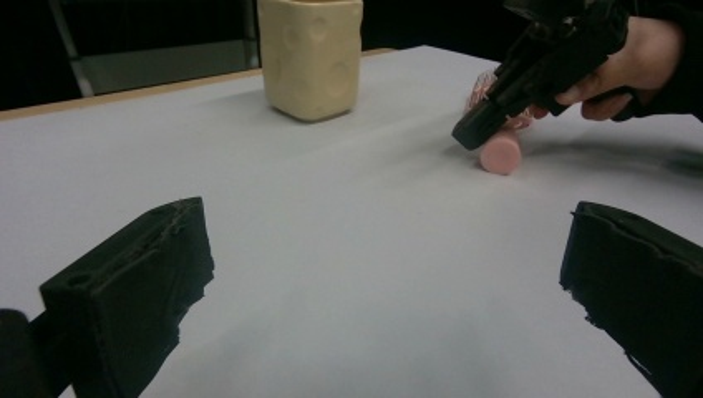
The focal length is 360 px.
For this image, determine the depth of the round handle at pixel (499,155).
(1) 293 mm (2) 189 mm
(1) 293 mm
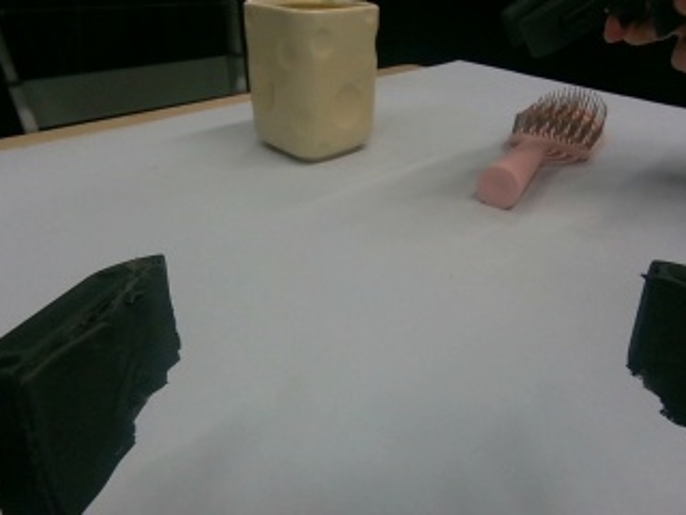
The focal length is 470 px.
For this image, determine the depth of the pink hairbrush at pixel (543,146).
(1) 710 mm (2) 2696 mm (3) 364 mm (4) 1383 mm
(3) 364 mm
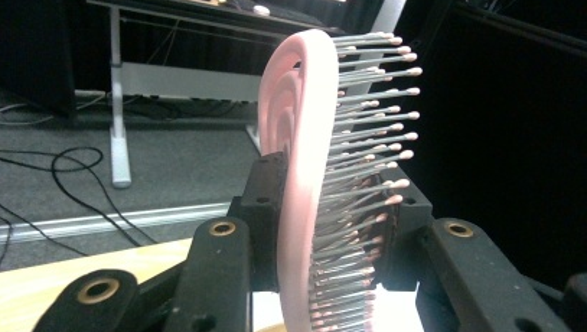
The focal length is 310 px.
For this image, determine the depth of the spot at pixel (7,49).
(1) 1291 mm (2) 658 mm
(1) 1291 mm
